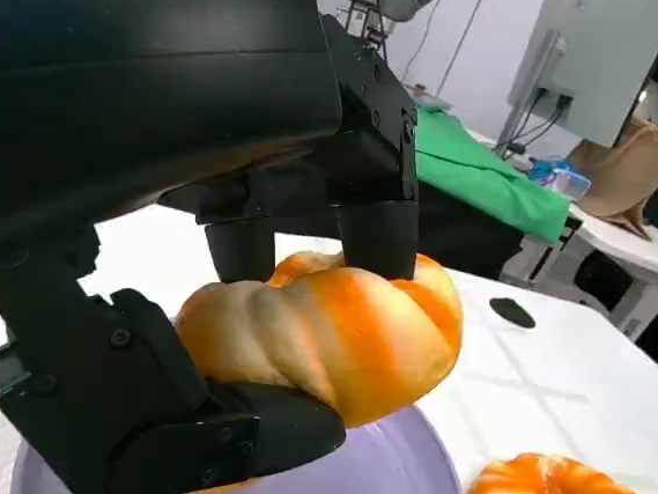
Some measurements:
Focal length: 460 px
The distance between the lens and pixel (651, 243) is one hundred centimetres.
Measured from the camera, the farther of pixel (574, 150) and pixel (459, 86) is pixel (459, 86).
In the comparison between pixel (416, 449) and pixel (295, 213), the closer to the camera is pixel (416, 449).
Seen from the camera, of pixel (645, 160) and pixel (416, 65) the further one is pixel (416, 65).
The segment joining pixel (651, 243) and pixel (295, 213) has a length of eighty-five centimetres.
